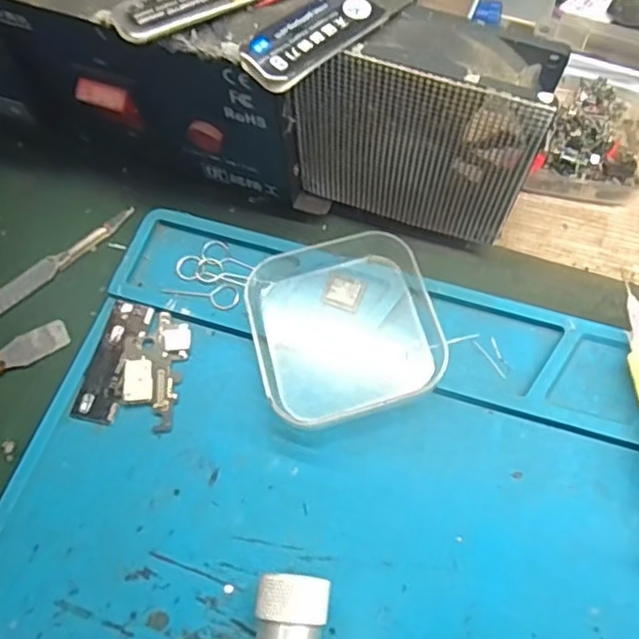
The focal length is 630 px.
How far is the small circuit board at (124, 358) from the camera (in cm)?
22.5
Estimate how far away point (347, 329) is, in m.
0.225
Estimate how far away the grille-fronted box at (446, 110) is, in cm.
22.3
